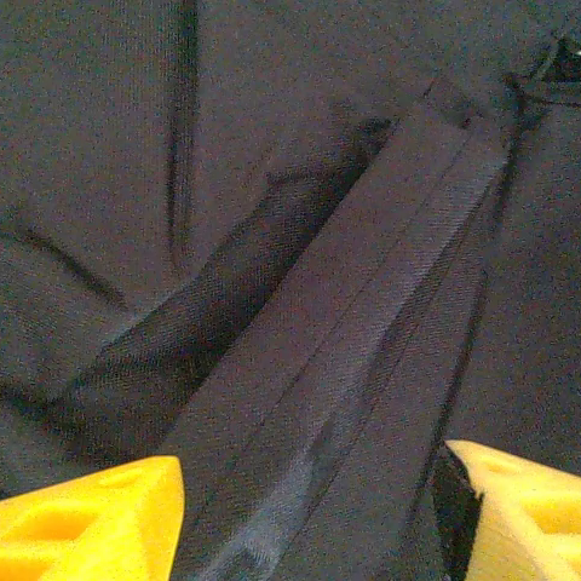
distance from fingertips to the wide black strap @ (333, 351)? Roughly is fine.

about 6 centimetres

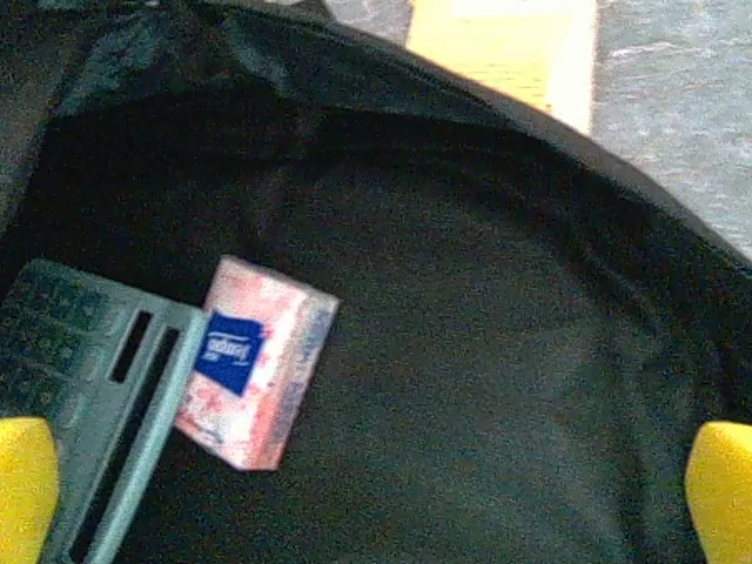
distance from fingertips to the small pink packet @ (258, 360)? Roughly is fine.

about 18 centimetres

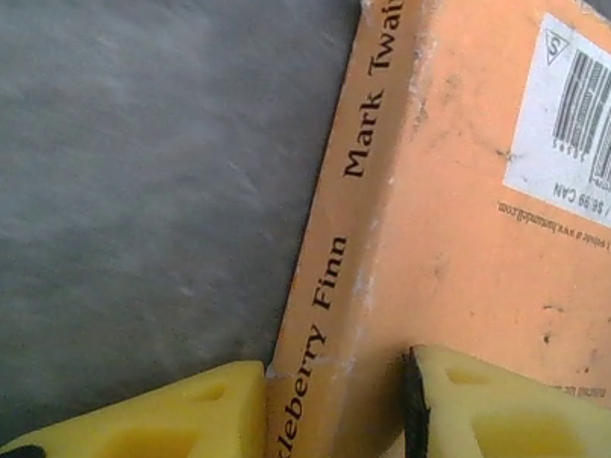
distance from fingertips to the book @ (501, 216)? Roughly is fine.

about 4 centimetres

